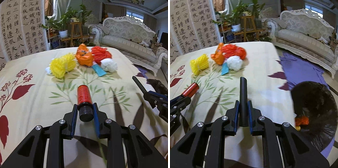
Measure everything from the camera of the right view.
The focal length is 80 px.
Q1. how wide would u say the slim black tube seen at [243, 98] is
Use centimeters.
A1. 1.3

Q2. Guess how far the slim black tube seen at [243, 98] is from the lens. Use centimeters.
A2. 12.6

